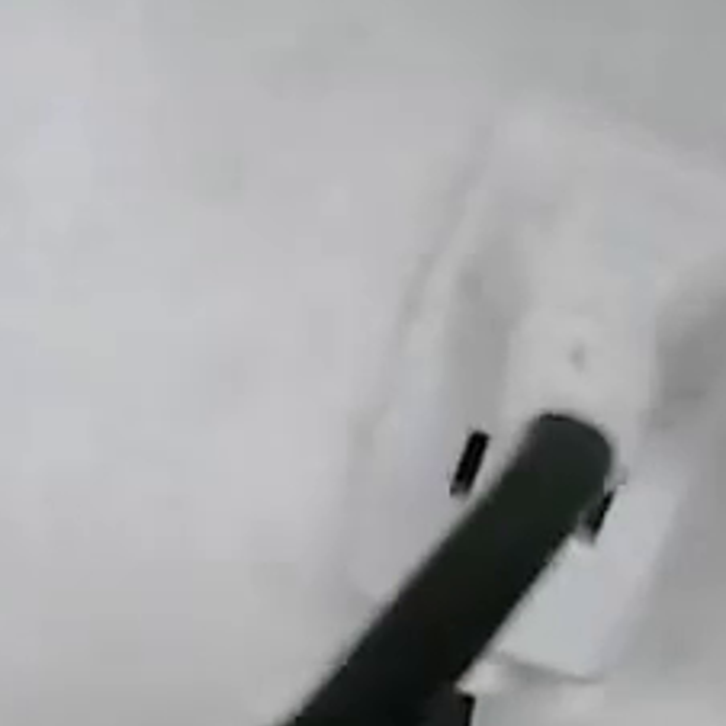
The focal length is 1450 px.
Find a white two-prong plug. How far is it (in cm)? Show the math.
Position in the image: (602, 287)
Opposite edges: (410, 317), (702, 452)
Apparent size = √((702 − 410)² + (452 − 317)²) = 322 px
Actual size ≈ 3.4 cm
Distance from the camera = focal length × actual size / apparent size = 1450 × 3.4 / 322 = 15.3 cm
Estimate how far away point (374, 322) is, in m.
0.154
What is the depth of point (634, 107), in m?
0.144
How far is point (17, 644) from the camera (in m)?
0.171
